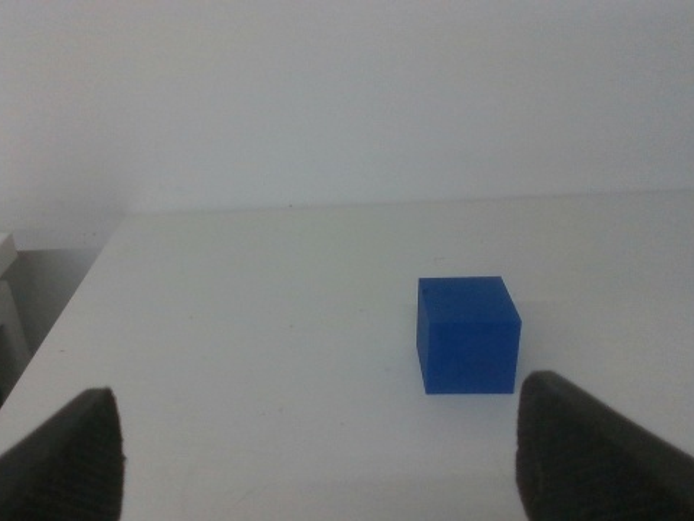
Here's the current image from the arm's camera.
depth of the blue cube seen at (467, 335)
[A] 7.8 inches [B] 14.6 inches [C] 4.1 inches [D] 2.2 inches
B
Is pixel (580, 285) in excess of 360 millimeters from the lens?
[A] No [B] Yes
B
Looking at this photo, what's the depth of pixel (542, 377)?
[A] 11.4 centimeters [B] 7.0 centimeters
A
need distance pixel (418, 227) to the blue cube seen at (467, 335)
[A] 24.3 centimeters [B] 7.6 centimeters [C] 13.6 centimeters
A
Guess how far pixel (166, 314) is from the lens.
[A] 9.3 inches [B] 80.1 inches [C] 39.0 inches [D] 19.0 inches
D
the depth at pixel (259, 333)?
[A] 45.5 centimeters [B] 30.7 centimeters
A
